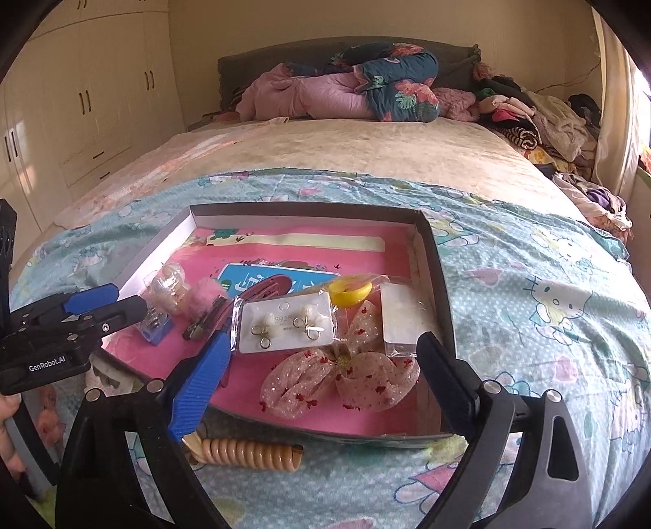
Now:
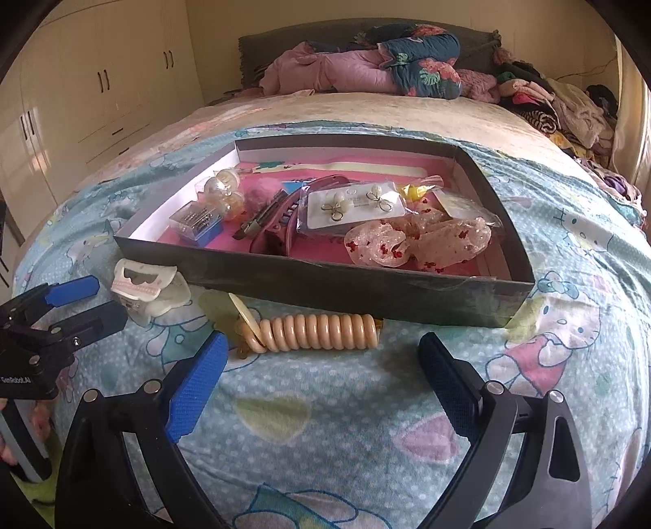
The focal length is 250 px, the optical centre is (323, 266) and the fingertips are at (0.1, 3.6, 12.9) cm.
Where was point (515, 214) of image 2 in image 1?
[477, 295]
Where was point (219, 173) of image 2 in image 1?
[165, 264]
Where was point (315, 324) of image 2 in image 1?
[243, 450]
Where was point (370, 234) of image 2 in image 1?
[290, 378]
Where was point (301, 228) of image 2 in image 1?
[234, 351]
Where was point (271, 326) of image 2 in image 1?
[210, 445]
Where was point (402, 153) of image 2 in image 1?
[359, 221]
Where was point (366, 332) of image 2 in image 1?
[284, 462]
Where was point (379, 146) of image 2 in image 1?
[334, 214]
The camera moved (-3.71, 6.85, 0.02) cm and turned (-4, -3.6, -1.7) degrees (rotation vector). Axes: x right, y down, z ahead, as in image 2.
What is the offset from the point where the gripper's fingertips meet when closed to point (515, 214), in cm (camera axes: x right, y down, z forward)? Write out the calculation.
Match in image 1: (477, 295)
Lens distortion: too large to triangulate
Estimated depth ≈ 18.7 cm
Right of the camera ≈ 18.8 cm
Down from the camera ≈ -5.1 cm
Offset = (right, down, depth) - fingertips = (18.8, -5.1, 18.7) - (0.1, 3.6, 12.9) = (18.7, -8.7, 5.8) cm
Is that point where the fingertips would close? no
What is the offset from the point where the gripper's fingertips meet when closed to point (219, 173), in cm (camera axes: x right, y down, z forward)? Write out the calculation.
Match in image 1: (165, 264)
Lens distortion: too large to triangulate
Estimated depth ≈ 20.0 cm
Right of the camera ≈ -9.4 cm
Down from the camera ≈ -8.4 cm
Offset = (right, down, depth) - fingertips = (-9.4, -8.4, 20.0) - (0.1, 3.6, 12.9) = (-9.5, -12.0, 7.1) cm
Is that point where the fingertips would close? no
